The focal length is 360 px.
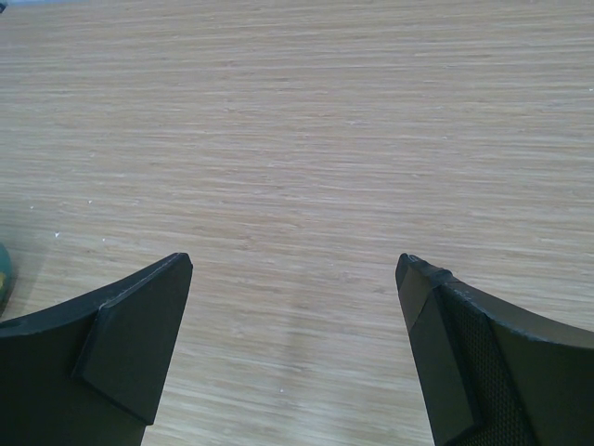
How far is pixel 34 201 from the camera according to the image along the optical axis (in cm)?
45.3

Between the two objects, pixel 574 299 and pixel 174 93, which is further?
pixel 174 93

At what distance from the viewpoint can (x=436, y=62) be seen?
43.5 cm

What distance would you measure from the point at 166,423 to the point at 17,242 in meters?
0.291

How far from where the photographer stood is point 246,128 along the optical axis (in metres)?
0.443

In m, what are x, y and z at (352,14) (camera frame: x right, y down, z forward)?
(0.074, -0.287, 0.497)

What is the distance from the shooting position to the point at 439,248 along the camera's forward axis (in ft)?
1.112

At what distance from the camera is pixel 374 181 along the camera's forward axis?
381 millimetres

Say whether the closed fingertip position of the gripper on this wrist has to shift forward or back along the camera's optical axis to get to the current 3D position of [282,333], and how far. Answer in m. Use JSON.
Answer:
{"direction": "forward", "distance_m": 0.182}

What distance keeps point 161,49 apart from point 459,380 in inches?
23.09

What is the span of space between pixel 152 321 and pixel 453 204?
0.316 metres

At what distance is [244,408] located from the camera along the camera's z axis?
1.018 ft

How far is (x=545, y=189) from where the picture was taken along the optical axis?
1.133 feet

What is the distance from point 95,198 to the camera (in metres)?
0.438

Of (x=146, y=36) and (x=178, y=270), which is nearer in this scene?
(x=178, y=270)

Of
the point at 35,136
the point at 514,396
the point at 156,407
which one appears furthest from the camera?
the point at 35,136

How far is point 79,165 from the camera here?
46.6cm

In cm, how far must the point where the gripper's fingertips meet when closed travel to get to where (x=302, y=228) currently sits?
22.4

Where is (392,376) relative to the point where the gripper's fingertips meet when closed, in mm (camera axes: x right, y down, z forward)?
(81, 110, 151)

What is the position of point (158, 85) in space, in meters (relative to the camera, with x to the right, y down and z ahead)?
(-0.196, -0.190, 0.504)

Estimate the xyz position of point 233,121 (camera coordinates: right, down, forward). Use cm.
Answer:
(-8.1, -12.6, 45.2)

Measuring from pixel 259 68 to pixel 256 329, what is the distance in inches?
13.32

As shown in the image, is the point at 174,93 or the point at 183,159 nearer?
the point at 183,159

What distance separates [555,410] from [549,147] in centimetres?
38.3

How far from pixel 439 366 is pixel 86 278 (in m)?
0.394

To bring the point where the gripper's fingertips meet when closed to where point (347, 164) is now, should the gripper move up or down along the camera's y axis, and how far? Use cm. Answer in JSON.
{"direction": "up", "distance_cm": 8.1}

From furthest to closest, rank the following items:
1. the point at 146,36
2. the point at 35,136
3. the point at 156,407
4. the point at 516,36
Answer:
the point at 146,36, the point at 35,136, the point at 516,36, the point at 156,407
